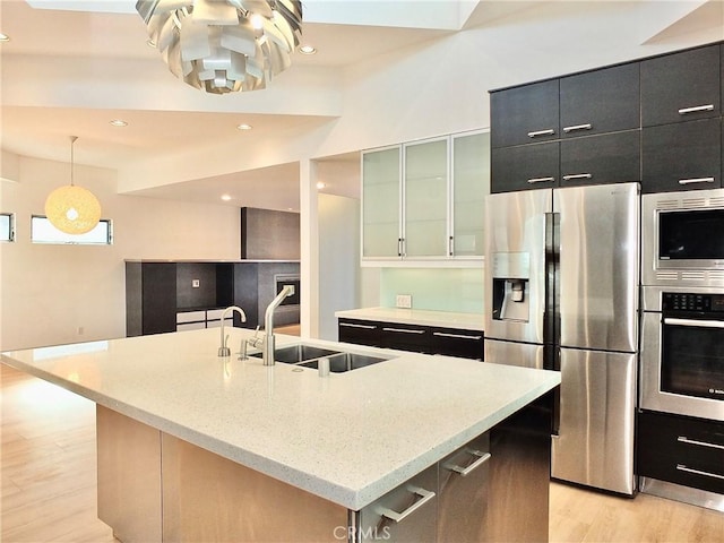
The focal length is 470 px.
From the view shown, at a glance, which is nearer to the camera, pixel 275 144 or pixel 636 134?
pixel 636 134

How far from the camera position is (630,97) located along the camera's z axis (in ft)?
8.70

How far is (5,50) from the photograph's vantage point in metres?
3.96

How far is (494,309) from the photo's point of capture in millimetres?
3039

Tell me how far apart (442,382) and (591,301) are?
141 centimetres

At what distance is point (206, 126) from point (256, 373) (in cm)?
380

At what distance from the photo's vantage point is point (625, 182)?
267 centimetres

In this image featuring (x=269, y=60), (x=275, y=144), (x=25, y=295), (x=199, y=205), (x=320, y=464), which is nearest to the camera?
(x=320, y=464)

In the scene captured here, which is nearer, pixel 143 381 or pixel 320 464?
pixel 320 464

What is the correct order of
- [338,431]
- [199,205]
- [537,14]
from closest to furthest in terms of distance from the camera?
[338,431], [537,14], [199,205]

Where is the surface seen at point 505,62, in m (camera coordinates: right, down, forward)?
(1.07, -1.56, 3.53)

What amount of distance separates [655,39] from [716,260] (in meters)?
1.44

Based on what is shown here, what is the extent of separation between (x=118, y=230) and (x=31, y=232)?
1164 mm

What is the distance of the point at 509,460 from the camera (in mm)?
1663

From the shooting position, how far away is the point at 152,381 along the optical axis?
1.77m

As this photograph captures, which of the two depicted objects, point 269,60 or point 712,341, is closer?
point 269,60

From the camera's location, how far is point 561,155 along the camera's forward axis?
2883 millimetres

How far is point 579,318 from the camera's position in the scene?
2.72 meters

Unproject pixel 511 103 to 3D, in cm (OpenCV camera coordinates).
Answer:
(97, -109, 306)

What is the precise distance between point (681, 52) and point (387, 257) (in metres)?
2.43

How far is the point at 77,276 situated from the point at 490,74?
6.45 metres

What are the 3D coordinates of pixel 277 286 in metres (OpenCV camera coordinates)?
(-1.69, 0.31, 9.45)

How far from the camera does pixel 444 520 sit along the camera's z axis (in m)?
1.31
